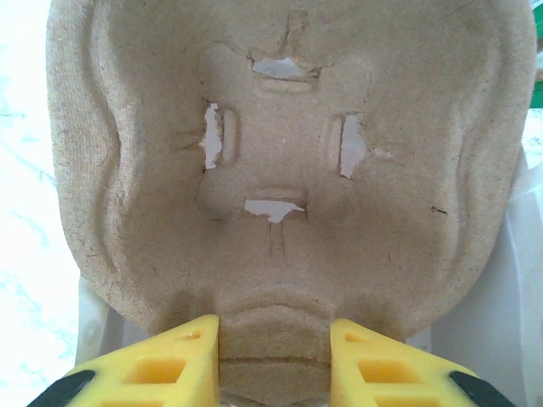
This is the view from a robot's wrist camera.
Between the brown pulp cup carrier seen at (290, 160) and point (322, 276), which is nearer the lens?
point (322, 276)

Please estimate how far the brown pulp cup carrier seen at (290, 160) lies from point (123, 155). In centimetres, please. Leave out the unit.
5.6

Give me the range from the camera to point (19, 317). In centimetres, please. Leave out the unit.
33.0

